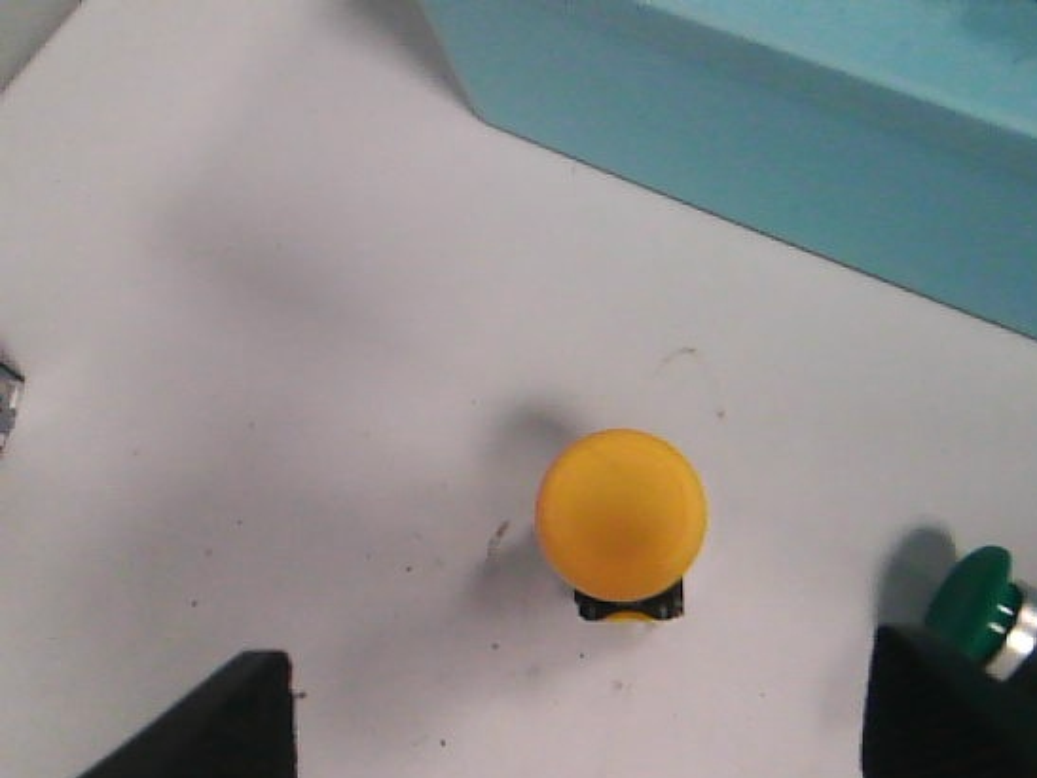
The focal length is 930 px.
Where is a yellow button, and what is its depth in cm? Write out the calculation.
Position in the image: (620, 507)
Edge pixels: (621, 429), (621, 600)
Size in the image = 600 − 429 = 171 px
Physical size ≈ 3.8 cm
Depth = focal length × physical size / size in the image = 930 × 3.8 / 171 = 20.7 cm
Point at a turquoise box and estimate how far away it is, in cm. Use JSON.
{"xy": [1000, 156], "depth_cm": 20.6}
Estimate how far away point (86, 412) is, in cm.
29.7
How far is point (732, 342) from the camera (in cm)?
29.1
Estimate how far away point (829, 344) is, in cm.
28.8
